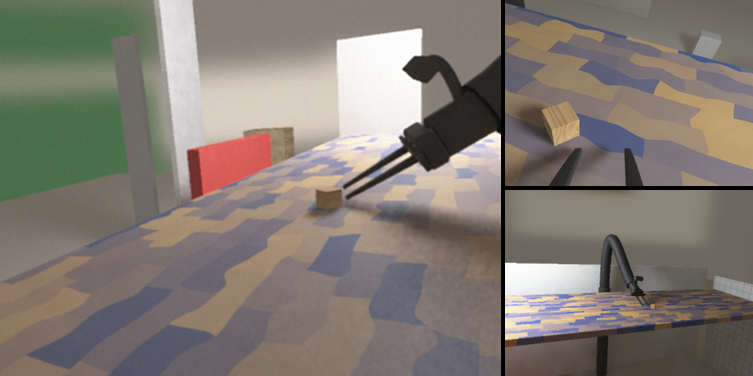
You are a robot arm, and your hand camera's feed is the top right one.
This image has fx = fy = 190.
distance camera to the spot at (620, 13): 230 centimeters
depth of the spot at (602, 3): 234 centimeters
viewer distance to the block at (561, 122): 15 centimeters
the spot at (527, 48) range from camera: 25 centimeters
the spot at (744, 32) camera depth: 251 centimeters
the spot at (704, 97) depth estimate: 24 centimeters
